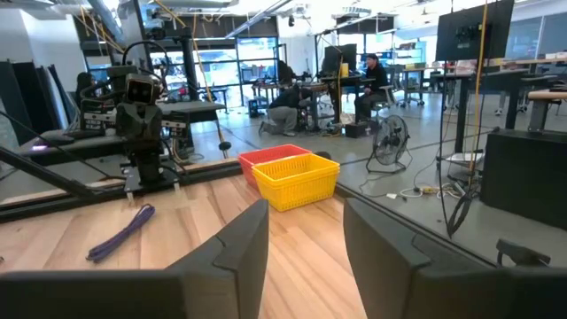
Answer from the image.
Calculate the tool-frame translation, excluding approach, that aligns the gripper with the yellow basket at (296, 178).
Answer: 1.7 centimeters right, then 16.2 centimeters down.
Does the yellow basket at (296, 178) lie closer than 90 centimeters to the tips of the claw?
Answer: Yes.
